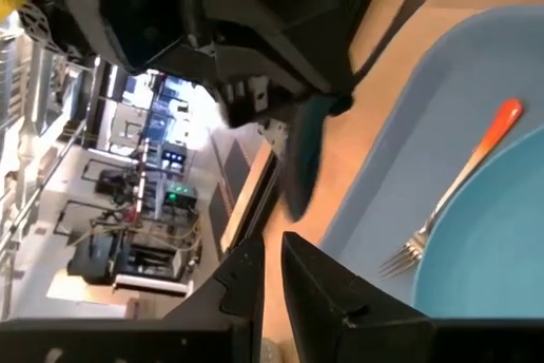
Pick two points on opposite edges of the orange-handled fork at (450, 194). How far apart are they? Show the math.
Real size ≈ 17.6 cm
Endpoints: (389, 277), (520, 102)
Size in the image = sqrt((520 - 389)^2 + (277 - 102)^2) = 219 px
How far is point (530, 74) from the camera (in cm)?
24.3
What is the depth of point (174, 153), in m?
5.147
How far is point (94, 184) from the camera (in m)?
4.809
